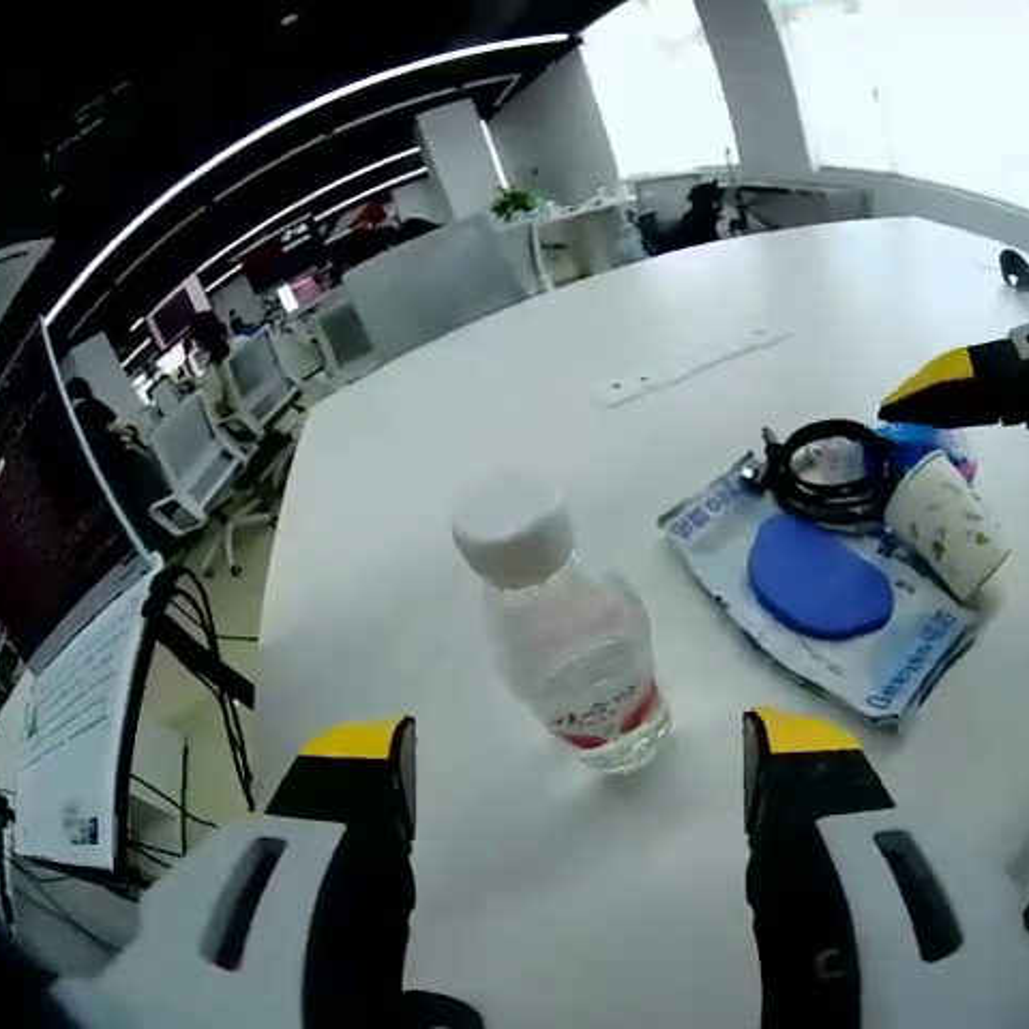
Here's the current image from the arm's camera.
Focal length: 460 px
Prompt: How far should the jaws open to grab the smooth white plastic cap, in centimetres? No need to be exact.
Response: Around 3 cm, I'd say.

Prompt: Judging from the image, how far is the bottle at 571,631 from the smooth white plastic cap at 513,534, in centimetres? No need to be exact.
Response: About 4 cm apart.

